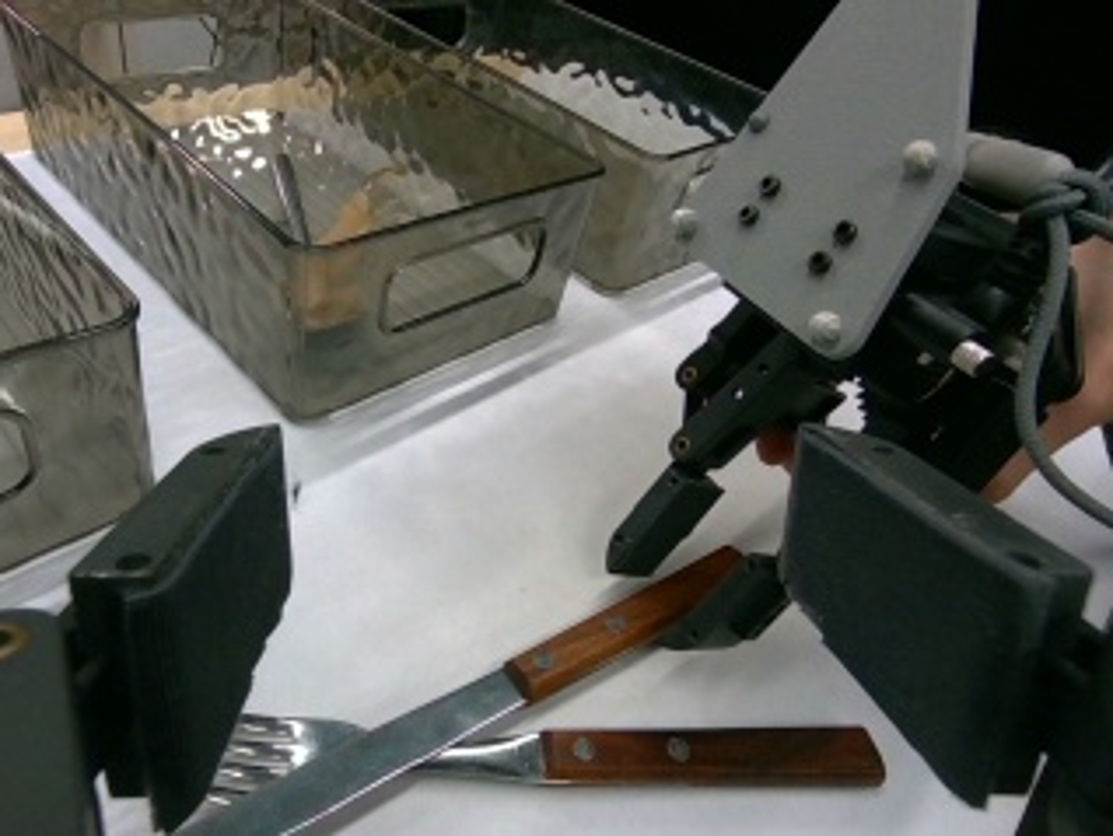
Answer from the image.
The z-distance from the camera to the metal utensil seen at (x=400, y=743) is 197 millimeters.
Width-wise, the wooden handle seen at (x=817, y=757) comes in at 14 millimeters.
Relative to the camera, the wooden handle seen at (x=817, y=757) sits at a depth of 210 millimeters.
